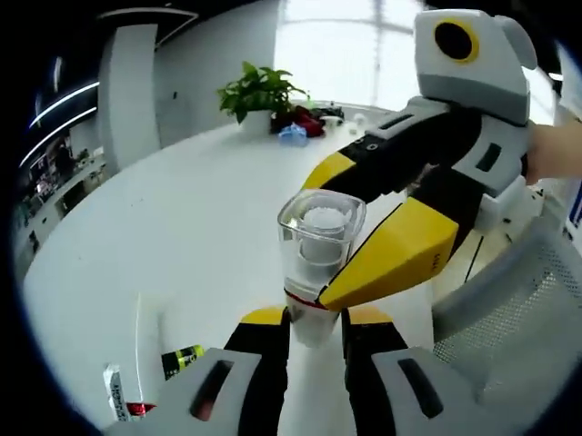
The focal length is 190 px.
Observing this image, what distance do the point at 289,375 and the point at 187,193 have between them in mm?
400

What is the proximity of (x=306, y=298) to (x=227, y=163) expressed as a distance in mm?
539

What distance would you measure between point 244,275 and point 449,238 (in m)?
0.209

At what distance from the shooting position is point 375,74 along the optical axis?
4.752 ft

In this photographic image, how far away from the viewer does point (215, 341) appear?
0.142 meters

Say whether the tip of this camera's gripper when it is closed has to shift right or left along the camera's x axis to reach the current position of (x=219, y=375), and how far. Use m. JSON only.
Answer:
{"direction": "left", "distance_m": 0.029}

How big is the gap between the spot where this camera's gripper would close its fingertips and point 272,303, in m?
0.075

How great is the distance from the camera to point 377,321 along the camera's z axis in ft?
0.268

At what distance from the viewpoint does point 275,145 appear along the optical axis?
67.0 cm

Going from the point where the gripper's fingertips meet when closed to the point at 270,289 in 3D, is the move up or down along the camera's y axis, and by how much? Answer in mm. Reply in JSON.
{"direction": "down", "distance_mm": 20}

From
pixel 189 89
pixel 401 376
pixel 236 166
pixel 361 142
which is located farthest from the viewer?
pixel 189 89

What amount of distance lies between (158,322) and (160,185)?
419 millimetres

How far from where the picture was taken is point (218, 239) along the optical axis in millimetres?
256

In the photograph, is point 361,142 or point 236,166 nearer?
point 361,142

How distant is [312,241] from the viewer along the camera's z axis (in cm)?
6.4

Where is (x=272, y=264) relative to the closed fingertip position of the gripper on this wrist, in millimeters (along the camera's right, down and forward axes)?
(-42, -1, 102)

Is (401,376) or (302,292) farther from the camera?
(302,292)

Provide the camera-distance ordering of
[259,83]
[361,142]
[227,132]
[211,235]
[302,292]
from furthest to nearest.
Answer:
[227,132], [259,83], [211,235], [361,142], [302,292]

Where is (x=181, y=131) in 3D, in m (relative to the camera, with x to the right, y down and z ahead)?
(-1.938, -1.406, 2.189)

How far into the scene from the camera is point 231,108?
26.23 inches

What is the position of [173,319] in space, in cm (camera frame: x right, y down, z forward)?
(-14.6, 10.2, 14.9)

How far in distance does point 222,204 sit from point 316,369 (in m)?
0.306

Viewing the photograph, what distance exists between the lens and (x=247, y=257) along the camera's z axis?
0.765ft

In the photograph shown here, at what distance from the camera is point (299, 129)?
0.655 m

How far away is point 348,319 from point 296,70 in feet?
7.473

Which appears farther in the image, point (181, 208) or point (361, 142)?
point (181, 208)

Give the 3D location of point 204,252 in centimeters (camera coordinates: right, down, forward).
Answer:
(-14.4, 3.8, 23.4)
